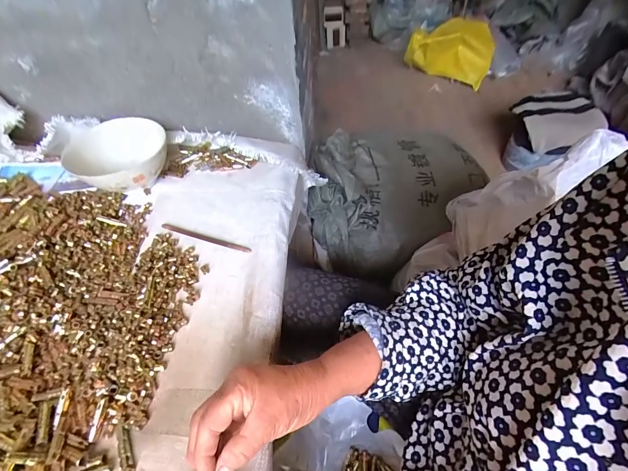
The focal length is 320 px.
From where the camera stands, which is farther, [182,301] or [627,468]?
[182,301]

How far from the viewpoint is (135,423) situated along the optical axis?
32.3 centimetres

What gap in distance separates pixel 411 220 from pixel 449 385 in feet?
1.608

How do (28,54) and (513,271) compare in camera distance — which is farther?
(28,54)

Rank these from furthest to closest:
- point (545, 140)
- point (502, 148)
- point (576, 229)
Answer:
point (502, 148) > point (545, 140) > point (576, 229)

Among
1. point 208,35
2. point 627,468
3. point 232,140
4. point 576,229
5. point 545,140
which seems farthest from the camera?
point 545,140

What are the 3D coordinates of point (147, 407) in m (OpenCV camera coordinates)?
(-0.175, 0.180, 0.334)

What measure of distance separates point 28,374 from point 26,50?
46.2 cm

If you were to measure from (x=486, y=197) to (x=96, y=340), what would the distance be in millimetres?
603

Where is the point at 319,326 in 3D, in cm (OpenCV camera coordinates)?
(0.7, 11.4, 39.9)

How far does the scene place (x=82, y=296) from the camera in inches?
16.29

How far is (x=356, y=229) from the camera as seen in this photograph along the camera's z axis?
30.22 inches

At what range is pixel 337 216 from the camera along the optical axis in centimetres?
75.7

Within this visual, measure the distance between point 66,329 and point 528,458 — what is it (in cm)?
47.2

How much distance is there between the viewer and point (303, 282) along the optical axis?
0.418 metres

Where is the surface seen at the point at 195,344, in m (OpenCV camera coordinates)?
(-0.141, 0.130, 0.377)

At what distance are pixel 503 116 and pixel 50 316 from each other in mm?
2254

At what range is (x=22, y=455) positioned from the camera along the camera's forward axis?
29.6 centimetres

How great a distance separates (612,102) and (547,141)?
2.764 feet

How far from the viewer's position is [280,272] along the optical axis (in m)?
0.421

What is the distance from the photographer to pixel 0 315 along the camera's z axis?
40.1cm

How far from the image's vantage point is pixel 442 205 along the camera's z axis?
798 millimetres

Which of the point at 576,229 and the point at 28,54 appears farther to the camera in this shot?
the point at 28,54
